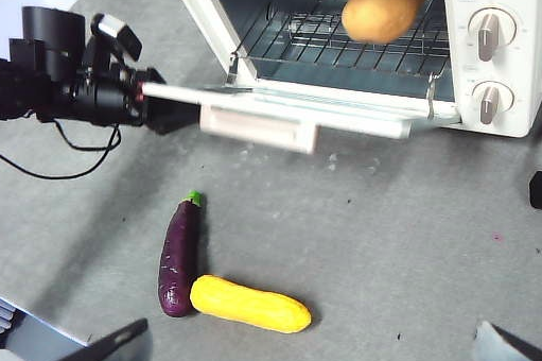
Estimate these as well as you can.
where's the potato at x=385, y=11 from the tool tip, lateral vertical and depth
=> 2.3 inches right, 4.0 inches up and 12.0 inches forward
